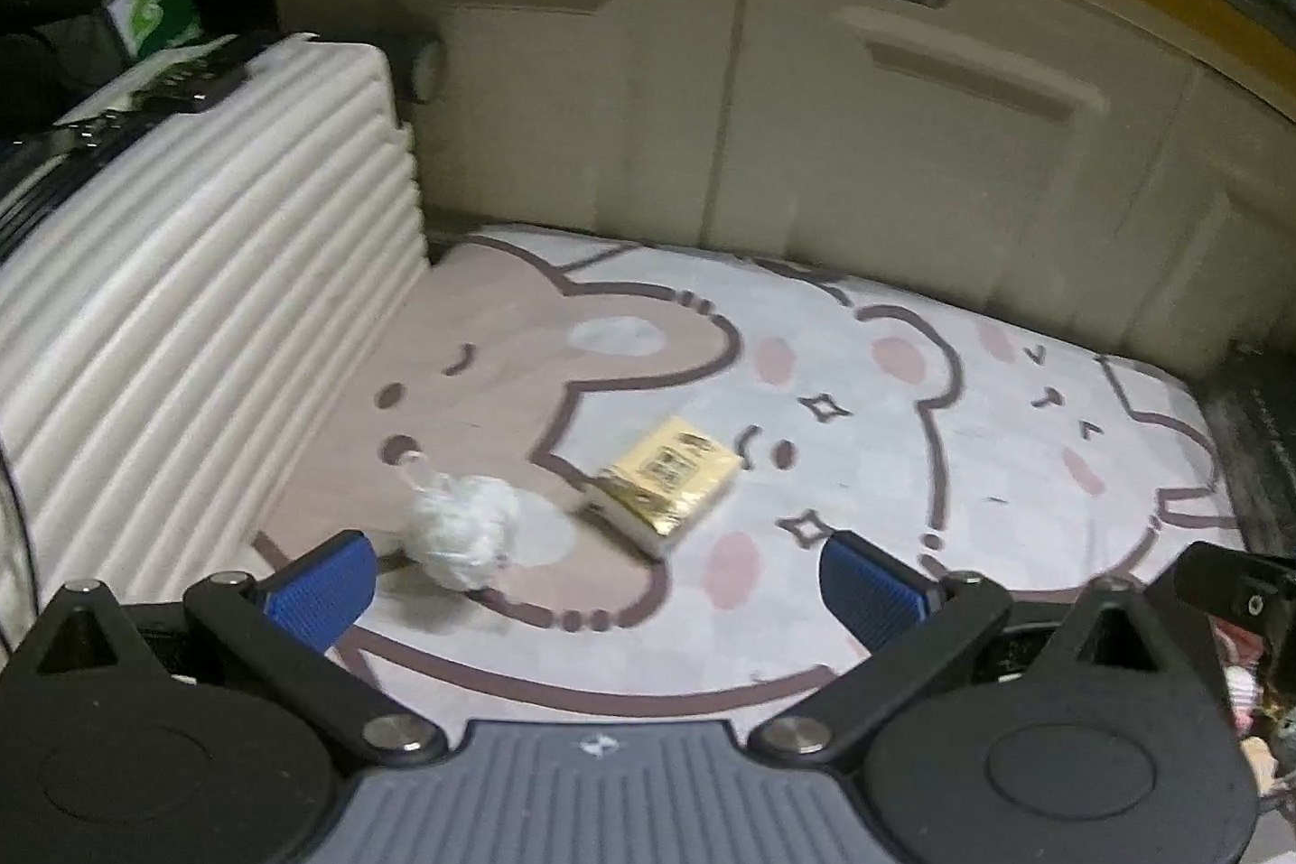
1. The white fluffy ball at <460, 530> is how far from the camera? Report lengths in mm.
The white fluffy ball at <460, 530> sits about 302 mm away.
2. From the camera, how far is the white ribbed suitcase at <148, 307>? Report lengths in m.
That's 0.251 m.
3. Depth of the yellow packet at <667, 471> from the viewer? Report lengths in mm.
Estimated at 367 mm.
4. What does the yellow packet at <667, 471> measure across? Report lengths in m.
Somewhere near 0.074 m.
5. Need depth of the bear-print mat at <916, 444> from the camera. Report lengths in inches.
The camera is 16.7 in from the bear-print mat at <916, 444>.
